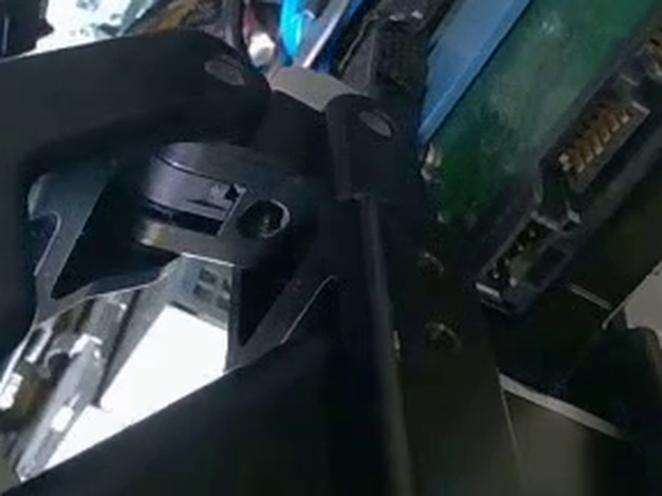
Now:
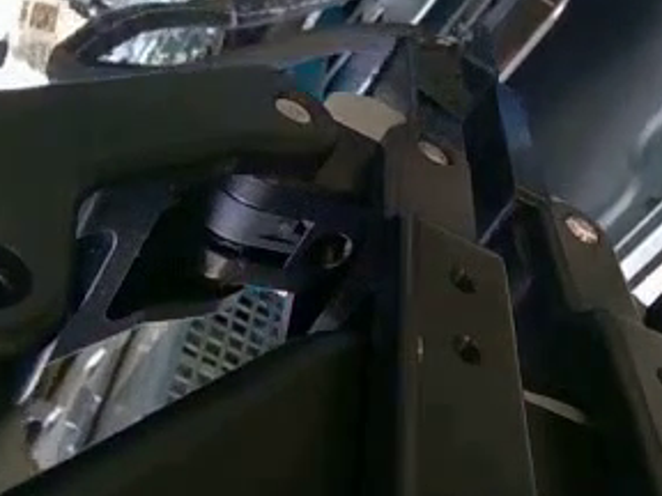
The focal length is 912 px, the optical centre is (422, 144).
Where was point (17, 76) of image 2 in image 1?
out of view
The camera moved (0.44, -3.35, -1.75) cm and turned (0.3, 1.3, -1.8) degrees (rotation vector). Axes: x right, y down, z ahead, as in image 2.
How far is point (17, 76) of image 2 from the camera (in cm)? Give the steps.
Match in image 1: out of view, so can't triangulate
Depth ≈ 21.2 cm
